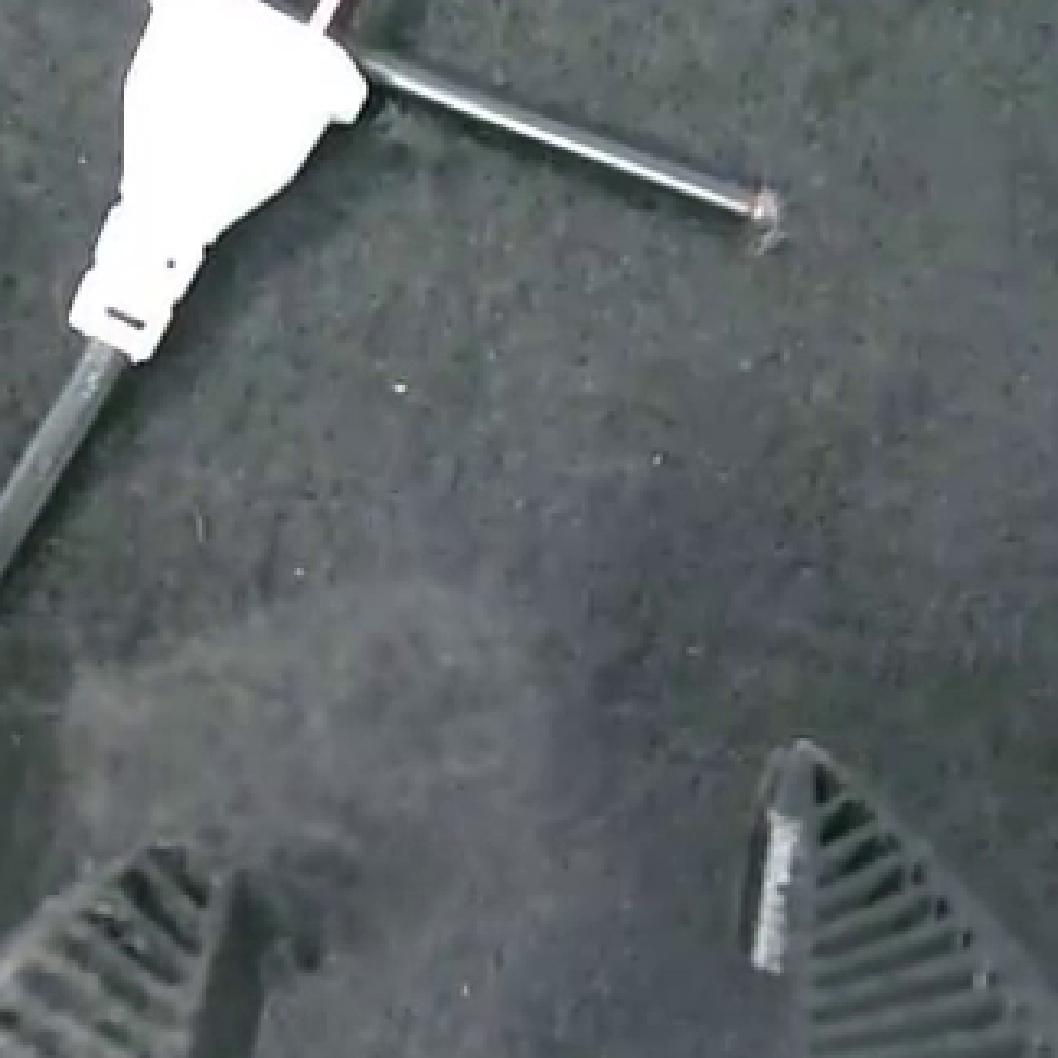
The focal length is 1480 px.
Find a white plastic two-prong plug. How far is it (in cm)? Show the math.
Position in the image: (236, 86)
Edge pixels: (127, 93), (321, 137)
Size in the image = sqrt((321 - 127)**2 + (137 - 93)**2) = 199 px
True size ~ 2.1 cm
Depth = focal length * true size / size in the image = 1480 * 2.1 / 199 = 15.6 cm
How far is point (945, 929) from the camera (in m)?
0.108
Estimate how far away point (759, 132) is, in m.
0.160
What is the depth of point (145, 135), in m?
0.160
